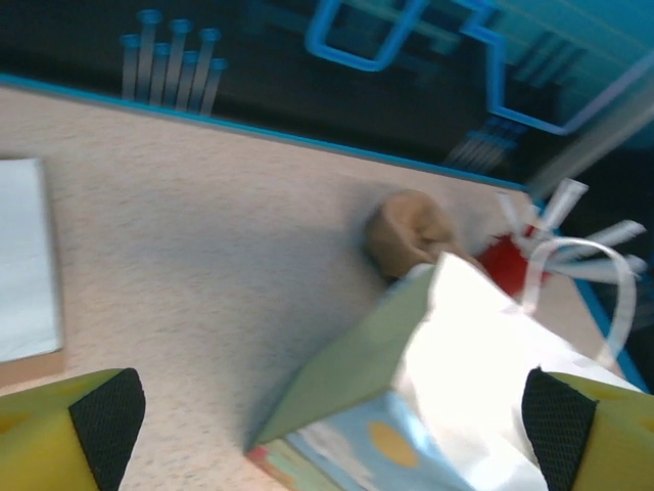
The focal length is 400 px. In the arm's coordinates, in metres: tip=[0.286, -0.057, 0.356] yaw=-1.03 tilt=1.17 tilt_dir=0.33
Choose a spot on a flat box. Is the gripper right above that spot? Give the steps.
Flat box: pixel (26, 266)
Where the gripper would land: below the picture
Gap right in the picture ≈ -0.159 m
Gap up in the picture ≈ 0.160 m
Picture right, in the arm's axes = (cos(yaw), sin(yaw)) = (cos(-1.03), sin(-1.03)) = (0.515, -0.857)
Picture up, in the arm's axes = (-sin(yaw), cos(yaw)) = (0.857, 0.515)
Move = gap right * picture right + gap up * picture up = -0.159 * (0.515, -0.857) + 0.160 * (0.857, 0.515) = (0.055, 0.219) m
Goal = tip + move = (0.286, -0.057) + (0.055, 0.219) = (0.341, 0.162) m
Length of the move = sqrt(0.055^2 + 0.219^2) = 0.226 m
Lined up (within 0.02 m)? 0.226 >= 0.02, so no
